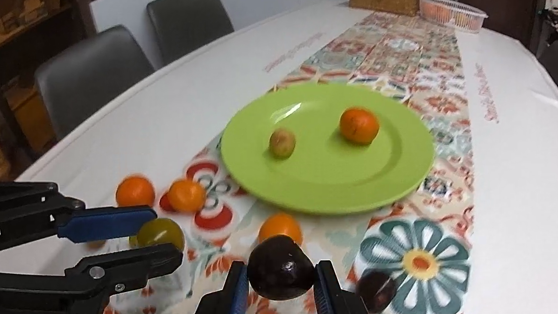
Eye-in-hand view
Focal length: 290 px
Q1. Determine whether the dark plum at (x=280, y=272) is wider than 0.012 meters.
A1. yes

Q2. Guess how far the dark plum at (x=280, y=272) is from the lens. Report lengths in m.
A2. 0.111 meters

